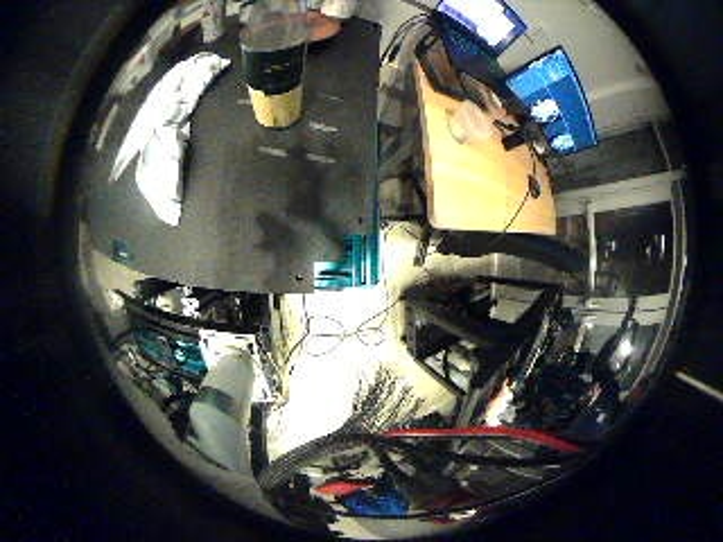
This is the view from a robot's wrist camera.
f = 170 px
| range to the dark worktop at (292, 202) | 23 cm |
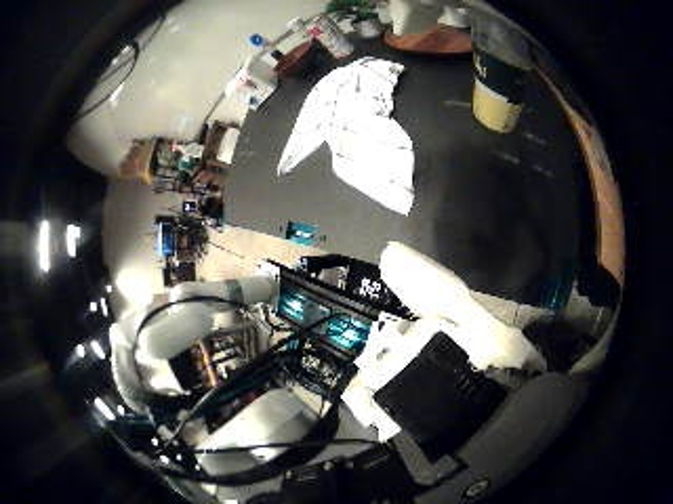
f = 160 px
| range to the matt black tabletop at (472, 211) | 18 cm |
